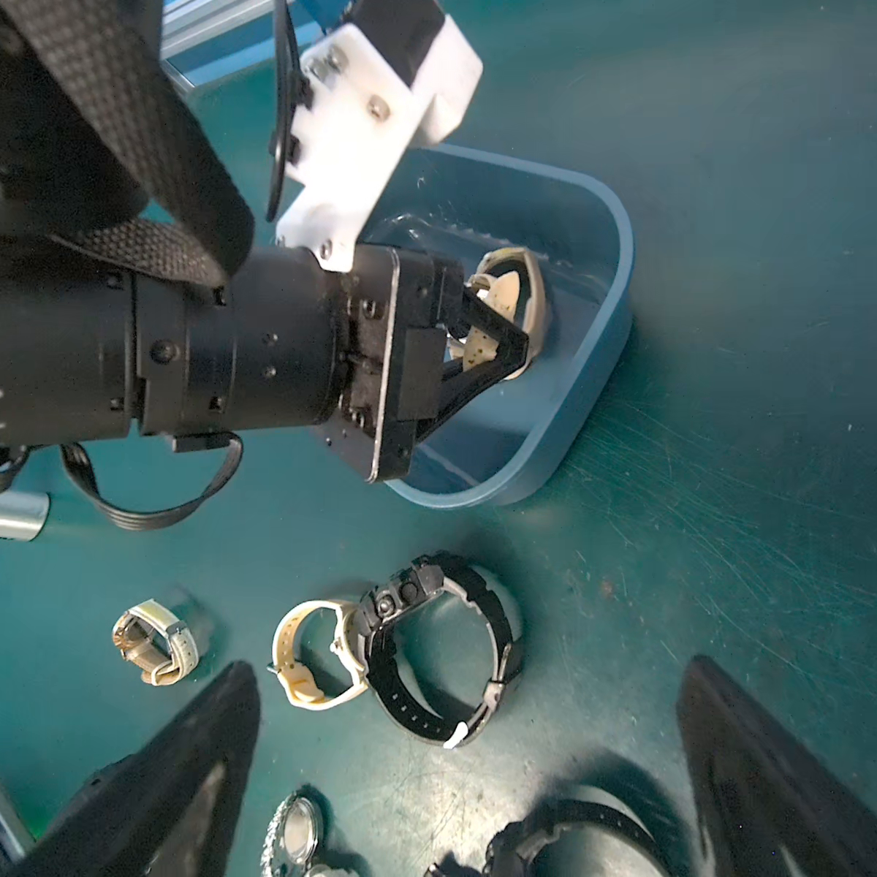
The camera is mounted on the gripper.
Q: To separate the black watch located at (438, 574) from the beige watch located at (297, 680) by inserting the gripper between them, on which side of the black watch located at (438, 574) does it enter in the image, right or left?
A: Left.
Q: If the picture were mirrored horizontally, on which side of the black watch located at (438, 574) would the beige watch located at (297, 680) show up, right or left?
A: Right.
